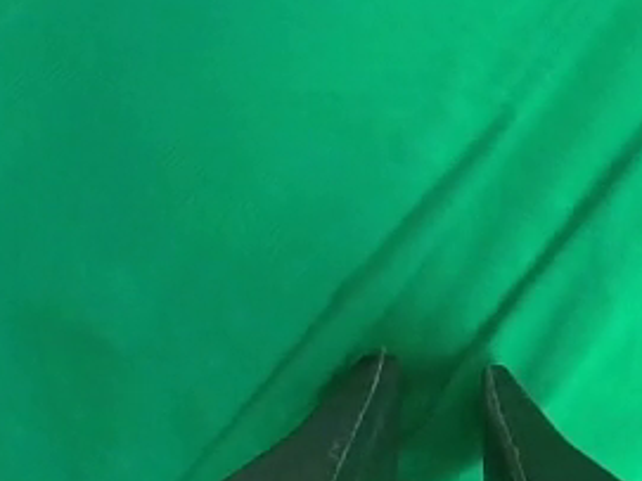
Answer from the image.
distance camera to the spot at column 586, row 278 (cm) = 13.5
distance camera to the spot at column 43, row 278 (cm) = 13.0
distance camera to the spot at column 88, row 143 (cm) = 12.3
distance camera to the spot at column 29, row 136 (cm) = 12.3
